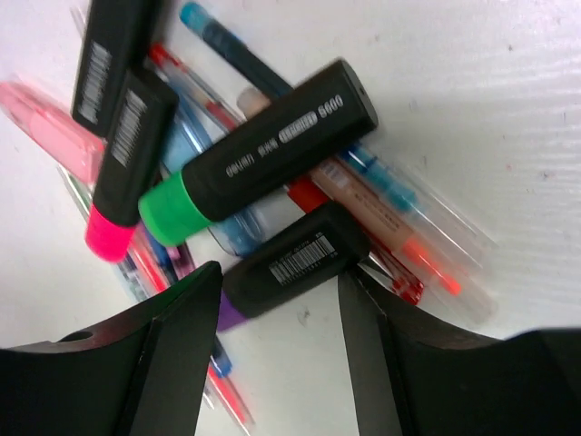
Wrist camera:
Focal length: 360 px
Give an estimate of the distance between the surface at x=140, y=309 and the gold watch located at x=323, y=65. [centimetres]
Can't see any gold watch.
Does the photo show a purple-capped highlighter? Write 1 for yes and 0 for no.
1
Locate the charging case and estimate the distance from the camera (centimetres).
Not in this picture.
Which is farther out, the surface at x=242, y=319 or the surface at x=44, y=353?
surface at x=242, y=319
depth of the surface at x=478, y=160
[centimetres]
11.2
